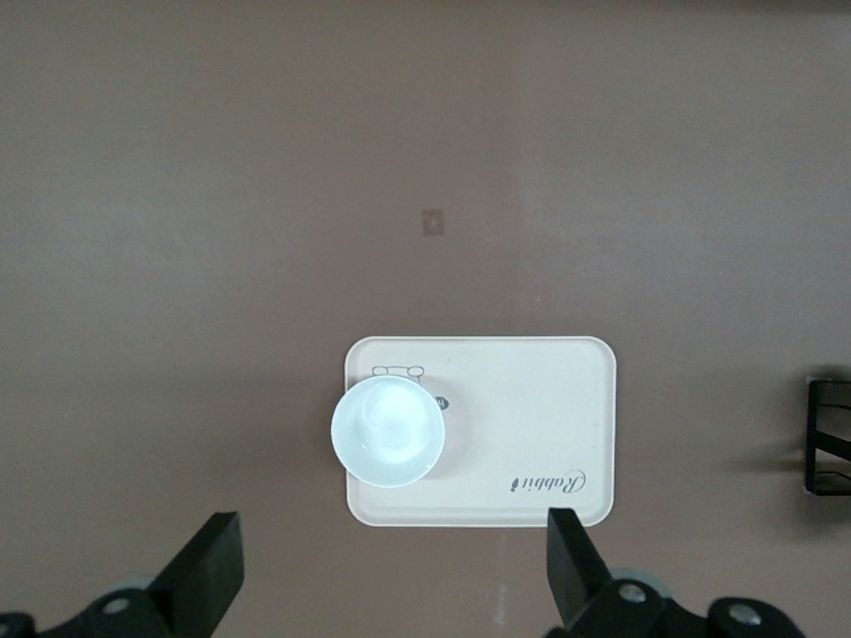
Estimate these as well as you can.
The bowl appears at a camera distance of 58.1 centimeters.
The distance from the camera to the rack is 56.2 centimeters.
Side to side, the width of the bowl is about 12.0 centimeters.
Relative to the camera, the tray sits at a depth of 59.2 centimeters.
